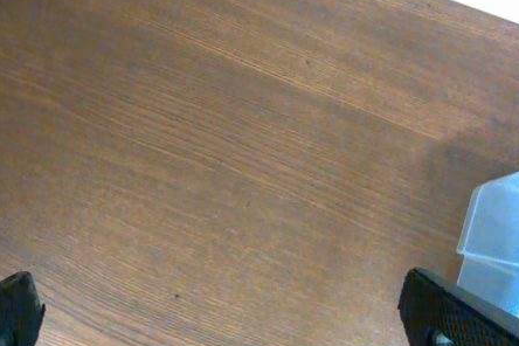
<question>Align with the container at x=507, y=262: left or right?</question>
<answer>right</answer>
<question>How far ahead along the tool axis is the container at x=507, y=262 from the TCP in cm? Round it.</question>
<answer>18</answer>
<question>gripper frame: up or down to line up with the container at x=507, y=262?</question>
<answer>down</answer>
